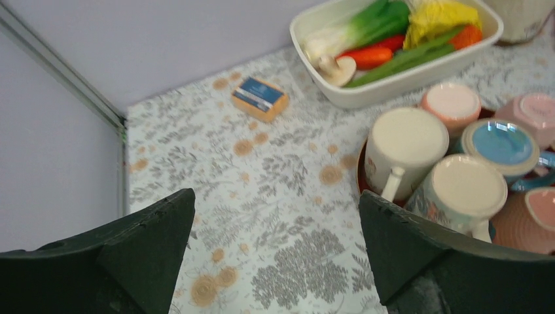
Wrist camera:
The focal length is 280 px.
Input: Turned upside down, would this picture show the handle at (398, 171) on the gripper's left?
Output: Yes
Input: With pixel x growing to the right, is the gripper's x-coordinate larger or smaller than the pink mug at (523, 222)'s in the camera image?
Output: Smaller
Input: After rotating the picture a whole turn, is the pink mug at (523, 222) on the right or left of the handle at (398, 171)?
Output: Right
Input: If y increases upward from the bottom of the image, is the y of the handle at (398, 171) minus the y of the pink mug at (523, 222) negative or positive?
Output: Positive
